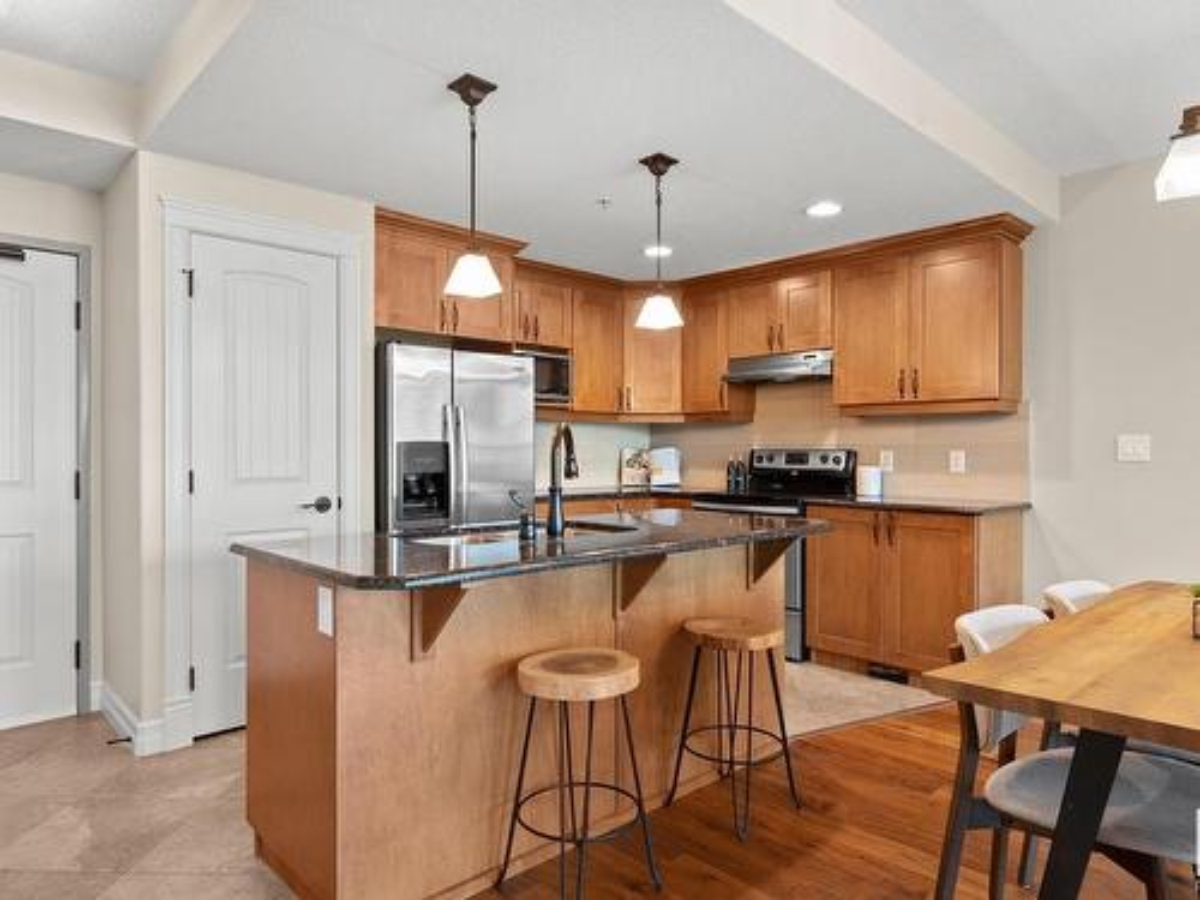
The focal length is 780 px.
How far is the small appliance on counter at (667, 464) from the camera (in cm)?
585.2
